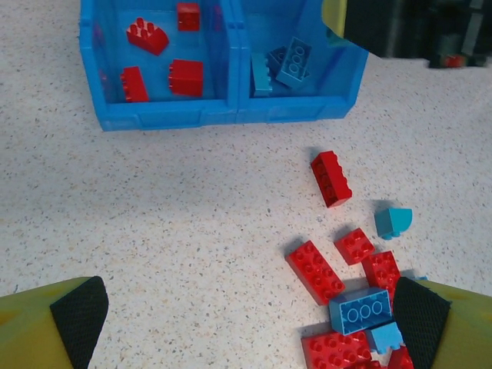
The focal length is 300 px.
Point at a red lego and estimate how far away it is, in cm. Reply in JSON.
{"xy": [311, 268], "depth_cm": 32.1}
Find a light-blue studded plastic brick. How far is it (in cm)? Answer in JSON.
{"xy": [385, 337], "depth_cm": 29.7}
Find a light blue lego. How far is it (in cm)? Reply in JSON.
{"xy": [357, 310], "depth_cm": 30.5}
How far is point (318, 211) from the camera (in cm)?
37.2
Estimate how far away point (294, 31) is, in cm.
48.5
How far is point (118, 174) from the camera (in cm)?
34.7
